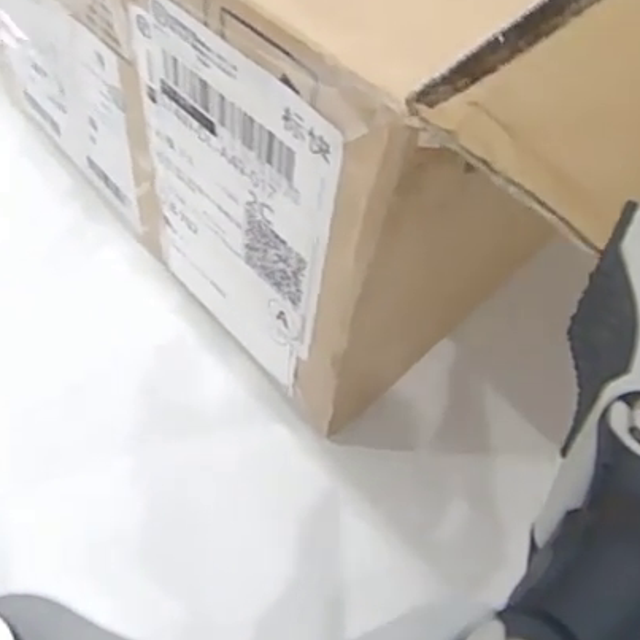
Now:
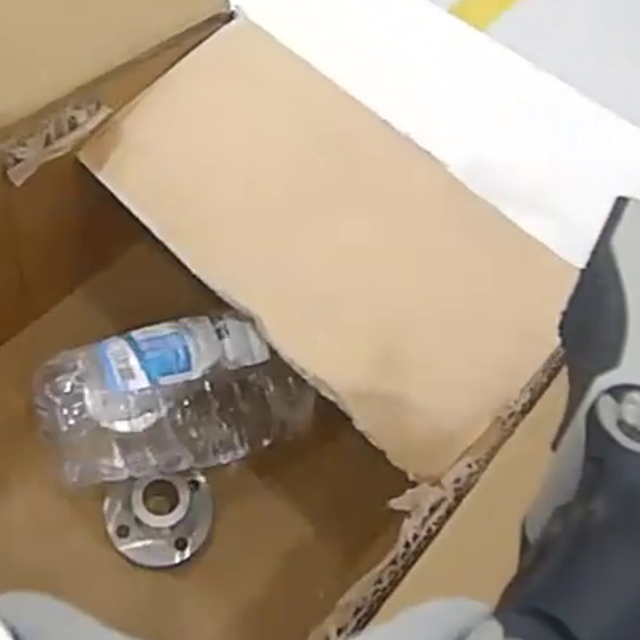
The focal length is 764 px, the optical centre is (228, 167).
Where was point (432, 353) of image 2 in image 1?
out of view
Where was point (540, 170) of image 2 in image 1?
out of view
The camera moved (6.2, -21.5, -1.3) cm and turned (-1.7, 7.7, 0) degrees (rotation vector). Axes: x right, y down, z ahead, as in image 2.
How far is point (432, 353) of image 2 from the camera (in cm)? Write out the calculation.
In image 1: out of view, so can't triangulate
Depth by eye ~ 31.9 cm
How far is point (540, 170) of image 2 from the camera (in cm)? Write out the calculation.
In image 1: out of view, so can't triangulate
Depth by eye ~ 59.8 cm
